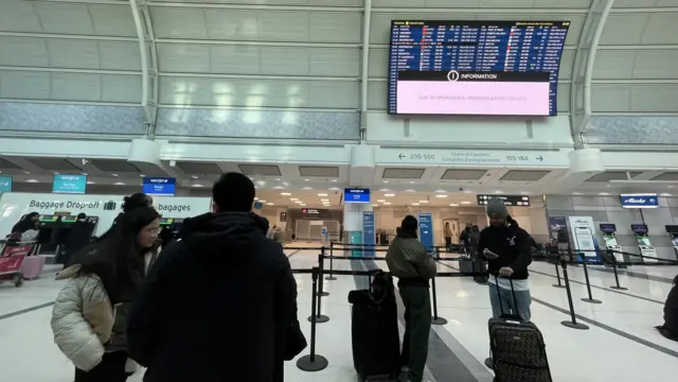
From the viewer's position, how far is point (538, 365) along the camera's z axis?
1.90 metres

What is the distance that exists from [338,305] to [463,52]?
8.78m

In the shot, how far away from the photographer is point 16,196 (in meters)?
8.27

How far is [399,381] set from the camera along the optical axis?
2.16 m

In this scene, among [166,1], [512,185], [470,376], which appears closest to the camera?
[470,376]

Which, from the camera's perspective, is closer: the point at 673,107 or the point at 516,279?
the point at 516,279

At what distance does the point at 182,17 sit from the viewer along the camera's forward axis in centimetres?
896

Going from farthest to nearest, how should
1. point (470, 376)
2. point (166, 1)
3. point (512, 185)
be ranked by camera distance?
point (512, 185) > point (166, 1) > point (470, 376)

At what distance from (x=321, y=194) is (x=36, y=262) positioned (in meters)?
10.8

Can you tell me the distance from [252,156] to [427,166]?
19.4 ft

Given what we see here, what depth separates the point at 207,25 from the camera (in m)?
9.09

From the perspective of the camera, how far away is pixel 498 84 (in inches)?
354

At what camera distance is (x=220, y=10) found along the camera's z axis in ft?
28.8

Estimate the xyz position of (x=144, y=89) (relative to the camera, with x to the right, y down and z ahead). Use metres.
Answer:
(-6.36, -3.31, 8.91)

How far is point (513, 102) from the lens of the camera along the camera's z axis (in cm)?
899

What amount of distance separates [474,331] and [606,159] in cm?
945

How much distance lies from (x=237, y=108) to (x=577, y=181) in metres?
12.6

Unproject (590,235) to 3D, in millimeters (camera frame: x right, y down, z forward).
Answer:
(10298, 1800, 11148)

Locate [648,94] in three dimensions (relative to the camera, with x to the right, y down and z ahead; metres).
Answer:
(10.56, -3.27, 9.28)

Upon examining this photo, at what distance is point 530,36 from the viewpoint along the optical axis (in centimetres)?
866

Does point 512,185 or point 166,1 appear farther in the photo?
point 512,185

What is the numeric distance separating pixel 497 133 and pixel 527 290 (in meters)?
8.23

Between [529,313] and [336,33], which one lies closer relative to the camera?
[529,313]
